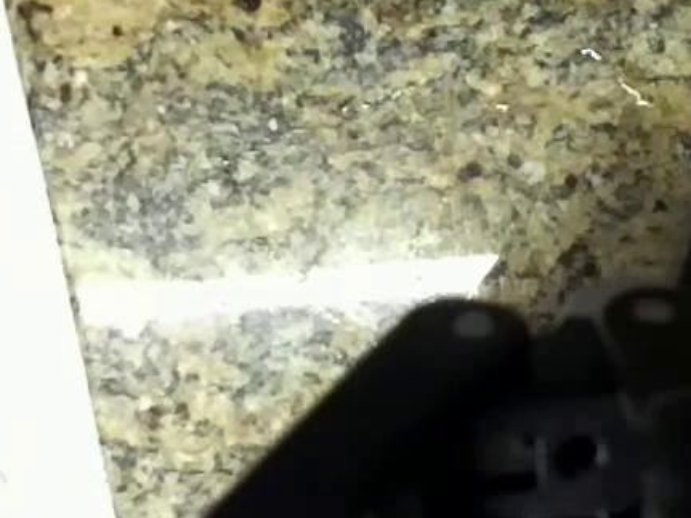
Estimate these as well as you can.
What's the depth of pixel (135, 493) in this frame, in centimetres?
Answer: approx. 50.7 cm
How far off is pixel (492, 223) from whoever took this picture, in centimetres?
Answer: approx. 43.0 cm
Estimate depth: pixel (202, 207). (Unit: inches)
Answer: approx. 18.2 in
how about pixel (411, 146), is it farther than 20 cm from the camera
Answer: yes
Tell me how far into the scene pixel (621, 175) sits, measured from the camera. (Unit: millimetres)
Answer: approx. 411 mm
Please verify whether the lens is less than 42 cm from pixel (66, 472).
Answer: no
